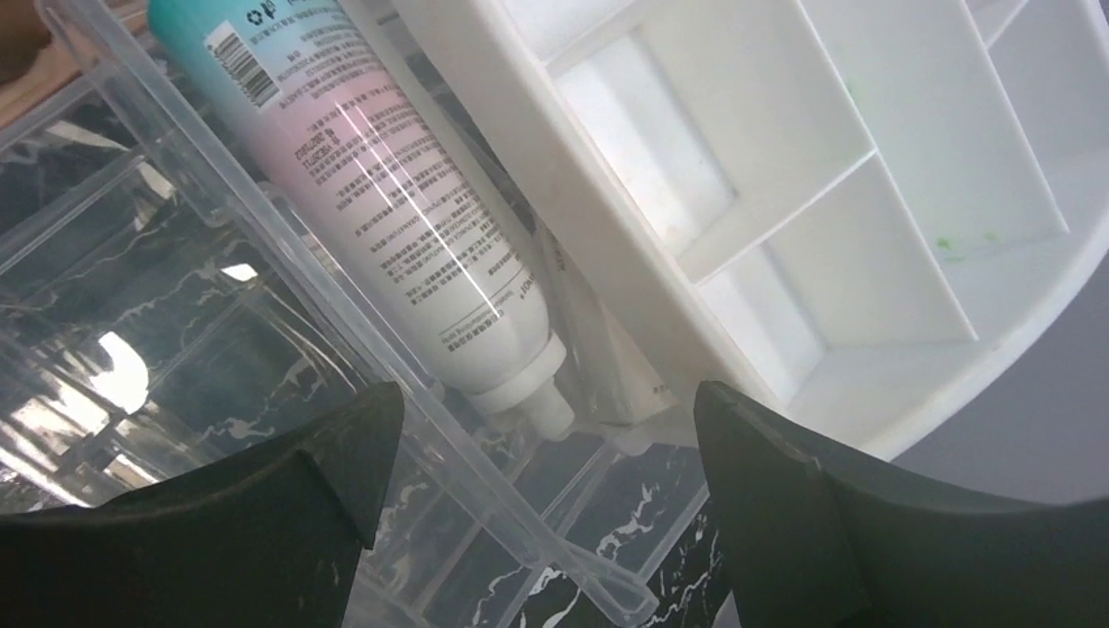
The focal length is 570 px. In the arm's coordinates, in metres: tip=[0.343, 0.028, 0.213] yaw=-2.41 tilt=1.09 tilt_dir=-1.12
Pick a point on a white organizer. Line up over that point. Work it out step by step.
White organizer: pixel (798, 271)
Going straight down, the gripper lands at: (514, 393)
Gap right in the image ≈ 0.084 m
Gap up in the image ≈ 0.039 m
Image right, in the arm's axes = (cos(yaw), sin(yaw)) = (cos(-2.41), sin(-2.41)) = (-0.744, -0.668)
Image up, in the arm's axes = (-sin(yaw), cos(yaw)) = (0.668, -0.744)
Move = gap right · image right + gap up · image up = 0.084 · (-0.744, -0.668) + 0.039 · (0.668, -0.744) = (-0.036, -0.085) m
New position = tip + move = (0.343, 0.028) + (-0.036, -0.085) = (0.307, -0.057) m
Length of the move = √((-0.036)² + (-0.085)²) = 0.092 m
Lined up before moving (within 0.02 m)? 0.092 ≥ 0.02, so no
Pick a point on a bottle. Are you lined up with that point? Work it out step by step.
Bottle: pixel (279, 59)
Going straight down, the gripper lands at: (514, 393)
Gap right in the image ≈ -0.069 m
Gap up in the image ≈ 0.081 m
Image right, in the arm's axes = (cos(yaw), sin(yaw)) = (cos(-2.41), sin(-2.41)) = (-0.744, -0.668)
Image up, in the arm's axes = (-sin(yaw), cos(yaw)) = (0.668, -0.744)
Move = gap right · image right + gap up · image up = -0.069 · (-0.744, -0.668) + 0.081 · (0.668, -0.744) = (0.105, -0.014) m
New position = tip + move = (0.343, 0.028) + (0.105, -0.014) = (0.448, 0.014) m
Length of the move = √(0.105² + (-0.014)²) = 0.106 m
Lined up (within 0.02 m)? 0.106 ≥ 0.02, so no
